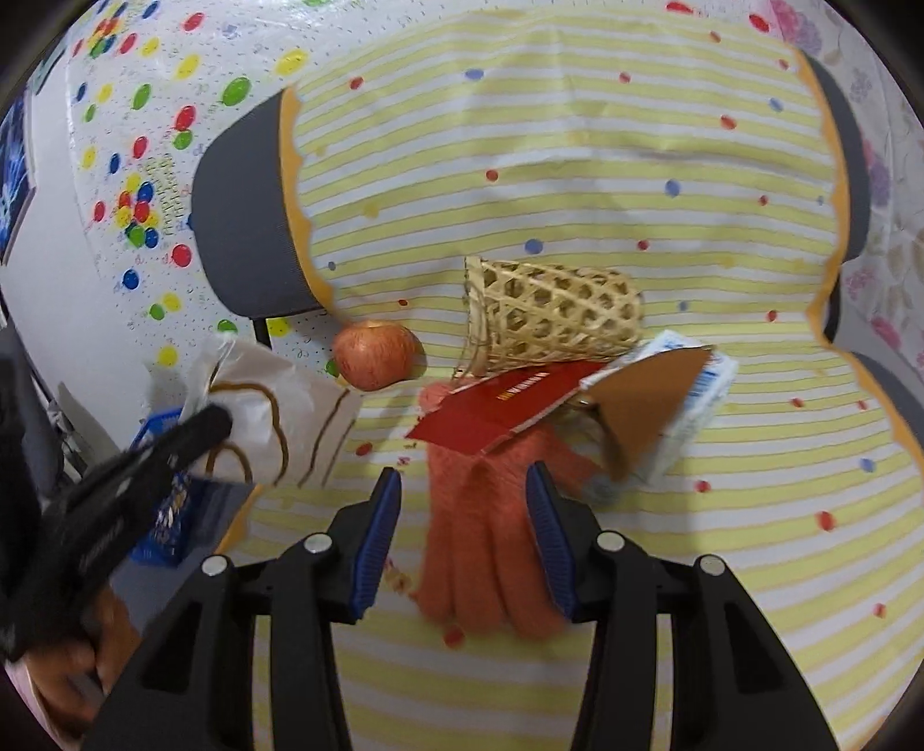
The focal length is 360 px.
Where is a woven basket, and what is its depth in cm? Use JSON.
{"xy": [531, 313], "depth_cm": 22.4}
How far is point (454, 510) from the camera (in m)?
0.177
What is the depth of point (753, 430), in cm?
18.5
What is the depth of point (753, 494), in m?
0.150
